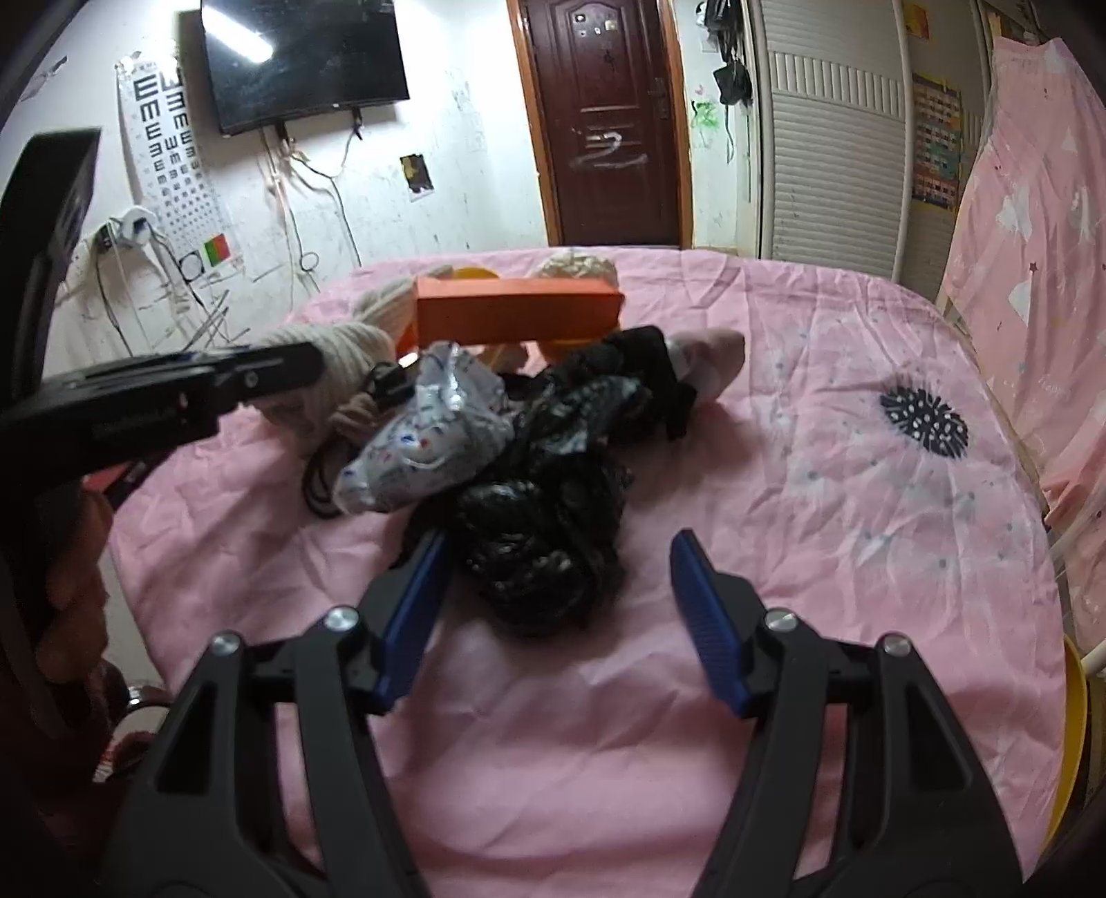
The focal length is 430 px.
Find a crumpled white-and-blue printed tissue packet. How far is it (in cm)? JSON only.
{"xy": [422, 443], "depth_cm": 11.4}
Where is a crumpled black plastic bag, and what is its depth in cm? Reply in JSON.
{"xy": [547, 546], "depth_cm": 10.2}
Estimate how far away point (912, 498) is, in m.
0.118
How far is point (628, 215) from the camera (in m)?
2.357
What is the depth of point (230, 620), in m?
0.116
